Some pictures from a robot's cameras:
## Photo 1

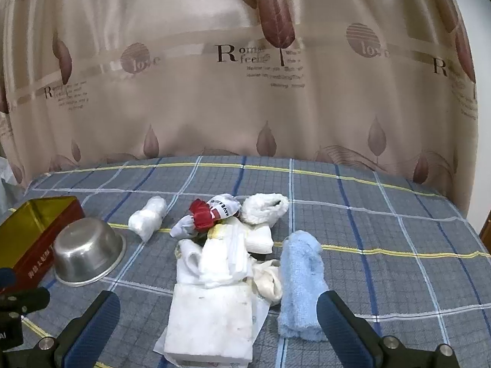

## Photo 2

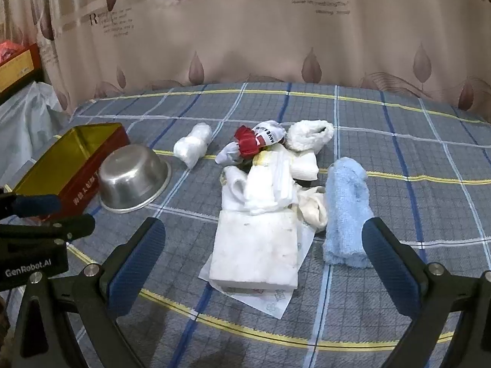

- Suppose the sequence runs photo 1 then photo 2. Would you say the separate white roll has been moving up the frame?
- Yes
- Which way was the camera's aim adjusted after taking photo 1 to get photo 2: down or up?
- Down
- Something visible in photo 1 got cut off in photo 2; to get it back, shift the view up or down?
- Up
